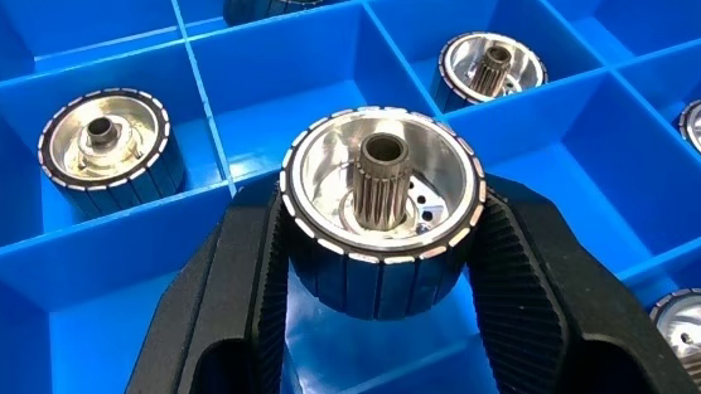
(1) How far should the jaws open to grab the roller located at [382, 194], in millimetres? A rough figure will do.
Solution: 32
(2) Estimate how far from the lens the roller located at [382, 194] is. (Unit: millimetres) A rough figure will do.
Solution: 83
